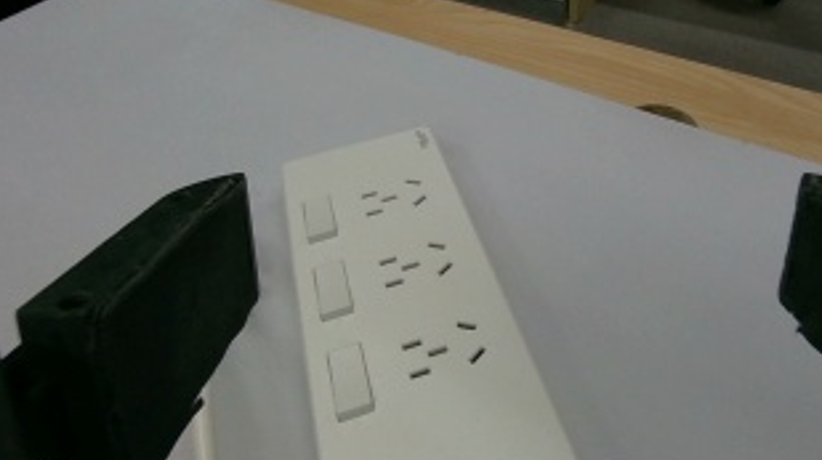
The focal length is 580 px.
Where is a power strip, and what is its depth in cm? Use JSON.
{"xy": [432, 405], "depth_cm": 21.2}
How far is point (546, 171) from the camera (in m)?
0.331
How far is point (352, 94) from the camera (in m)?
0.397
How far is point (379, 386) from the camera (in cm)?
21.9
